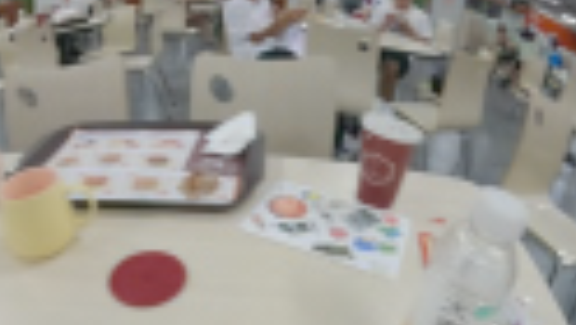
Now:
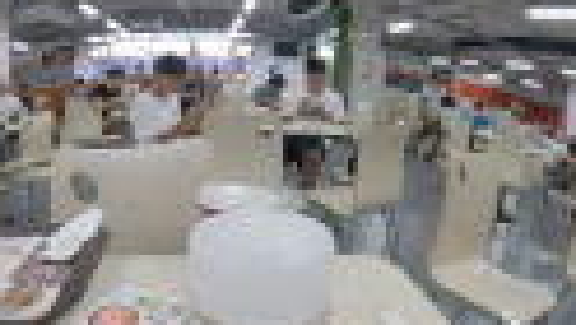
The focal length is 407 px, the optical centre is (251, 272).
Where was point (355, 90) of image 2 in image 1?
[436, 7]
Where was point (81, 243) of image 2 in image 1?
[245, 142]
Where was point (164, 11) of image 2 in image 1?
out of view
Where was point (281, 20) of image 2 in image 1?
out of view
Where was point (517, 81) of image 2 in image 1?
out of view
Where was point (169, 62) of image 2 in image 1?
out of view
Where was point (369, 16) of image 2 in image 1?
out of view
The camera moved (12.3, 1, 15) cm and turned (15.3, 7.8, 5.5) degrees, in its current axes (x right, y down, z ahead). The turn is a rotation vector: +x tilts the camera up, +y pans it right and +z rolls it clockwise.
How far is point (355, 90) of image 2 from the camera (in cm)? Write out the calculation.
In image 1: (436, 7)
Lens distortion: too large to triangulate
Depth ≈ 650.7 cm
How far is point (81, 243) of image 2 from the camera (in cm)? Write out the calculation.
In image 1: (245, 142)
Lens distortion: too large to triangulate
Depth ≈ 53.8 cm
